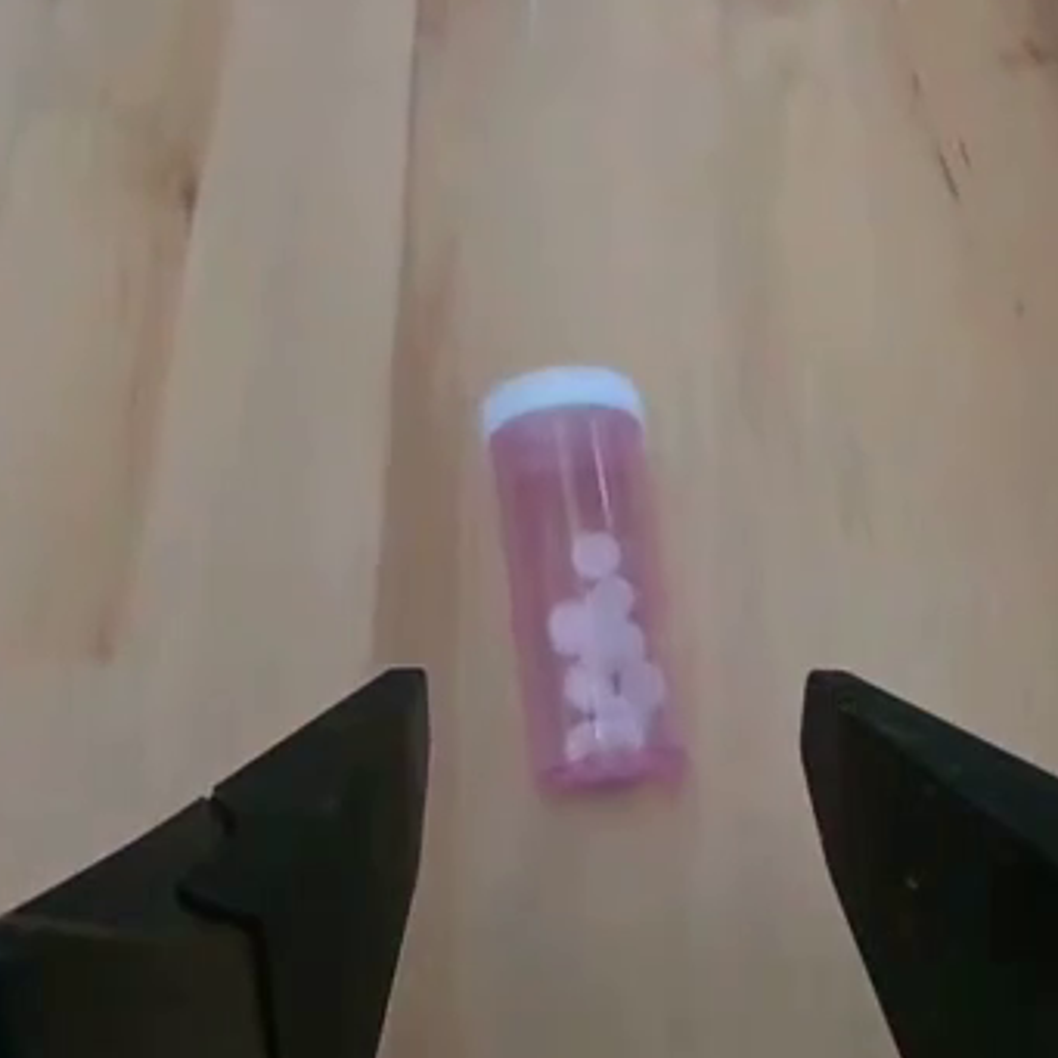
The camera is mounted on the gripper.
Determine the length of the small pink white-capped vial. Answer in mm.
around 63 mm

The small pink white-capped vial less wide than 38 mm? (Y/N)
Y

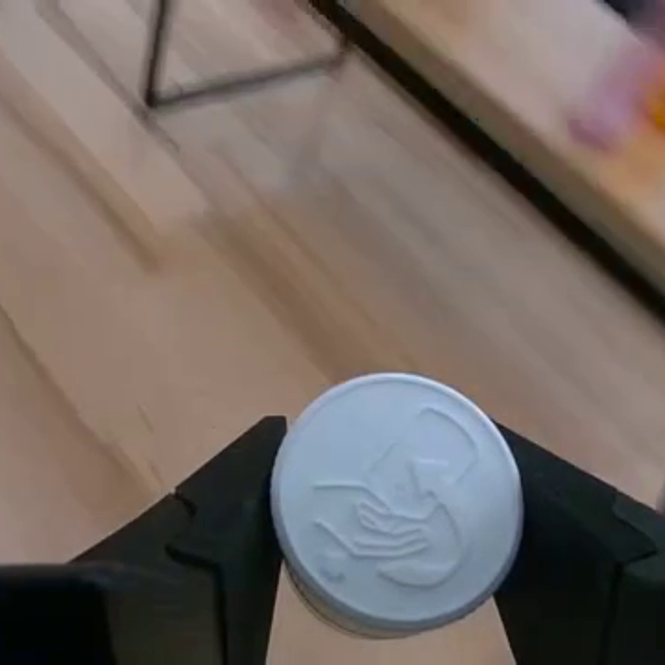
The white cap at pixel 398,505 less wide than 20 mm? (Y/N)
N

